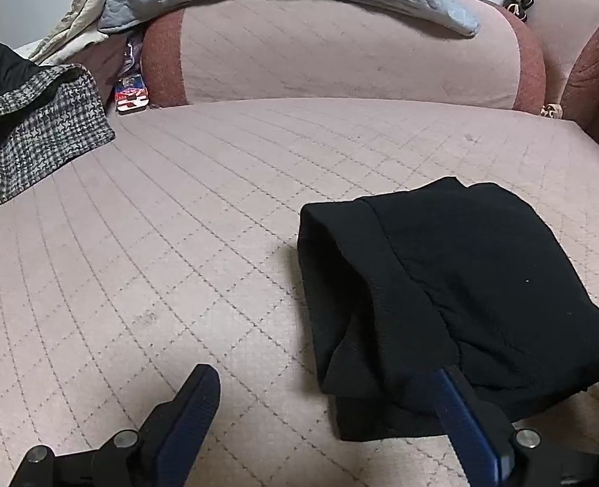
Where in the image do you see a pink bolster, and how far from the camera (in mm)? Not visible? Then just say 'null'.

[345, 54], 509 mm

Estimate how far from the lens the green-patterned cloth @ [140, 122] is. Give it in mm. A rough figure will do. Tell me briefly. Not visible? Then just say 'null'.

null

